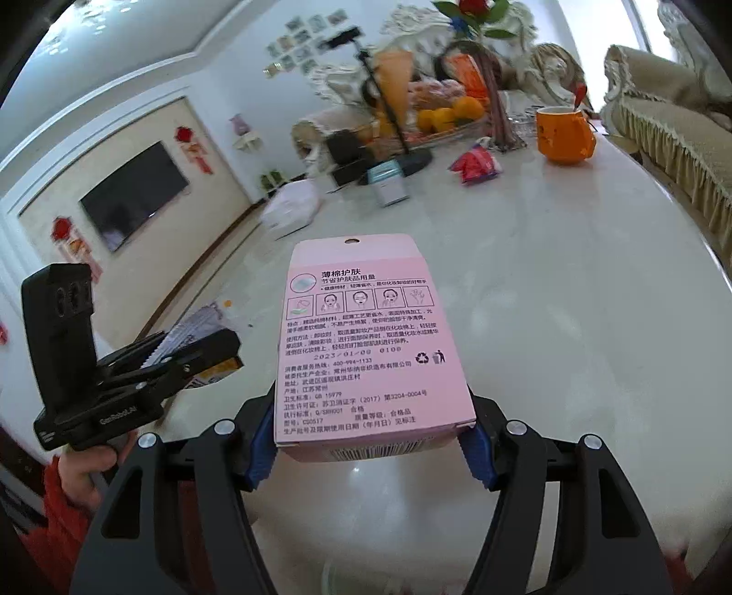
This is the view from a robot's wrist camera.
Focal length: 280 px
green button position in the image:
not found
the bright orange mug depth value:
28 centimeters
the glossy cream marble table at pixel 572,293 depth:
17 centimeters
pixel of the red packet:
475,164
